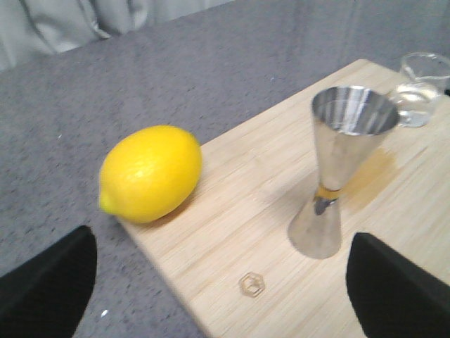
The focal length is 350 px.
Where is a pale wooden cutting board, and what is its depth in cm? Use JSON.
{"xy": [226, 234], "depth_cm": 26.8}
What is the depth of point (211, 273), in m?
0.24
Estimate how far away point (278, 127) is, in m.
0.37
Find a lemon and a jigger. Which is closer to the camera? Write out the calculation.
Lemon: at (150, 170), depth ≈ 24.4 cm
Jigger: at (354, 117), depth ≈ 21.3 cm
Depths: 21.3 < 24.4
Answer: jigger
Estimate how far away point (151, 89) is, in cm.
46.3
